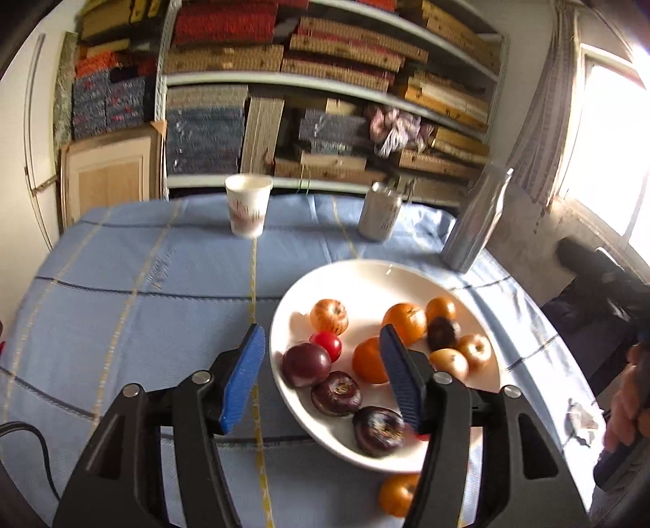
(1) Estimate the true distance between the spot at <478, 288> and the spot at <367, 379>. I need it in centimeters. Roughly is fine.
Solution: approx. 31 cm
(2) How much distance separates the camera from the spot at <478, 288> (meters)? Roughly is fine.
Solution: approx. 0.39 m
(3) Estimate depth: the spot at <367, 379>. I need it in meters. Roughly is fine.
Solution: approx. 0.20 m
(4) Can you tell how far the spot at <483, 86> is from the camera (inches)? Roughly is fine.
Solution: approx. 42 in
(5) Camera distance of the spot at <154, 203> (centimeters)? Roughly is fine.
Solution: approx. 41 cm
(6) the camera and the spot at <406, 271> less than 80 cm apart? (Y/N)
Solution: Y
